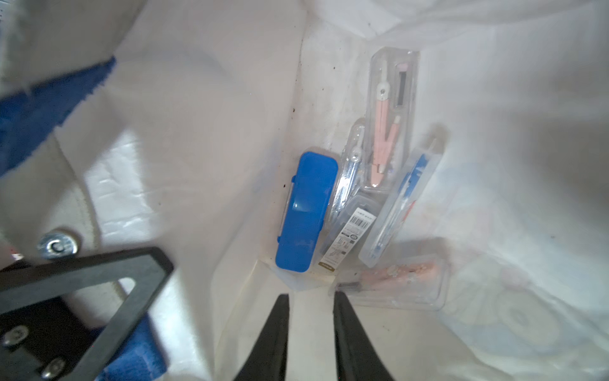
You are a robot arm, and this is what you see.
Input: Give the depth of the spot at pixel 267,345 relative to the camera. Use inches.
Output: Approximately 2.7in
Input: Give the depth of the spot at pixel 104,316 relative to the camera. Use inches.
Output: Approximately 4.1in
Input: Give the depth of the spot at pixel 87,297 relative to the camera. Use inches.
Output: Approximately 3.9in
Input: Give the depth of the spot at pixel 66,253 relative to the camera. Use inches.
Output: Approximately 3.5in
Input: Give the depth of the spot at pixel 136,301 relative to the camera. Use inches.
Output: Approximately 3.9in
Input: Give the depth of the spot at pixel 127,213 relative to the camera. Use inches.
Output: Approximately 3.6in
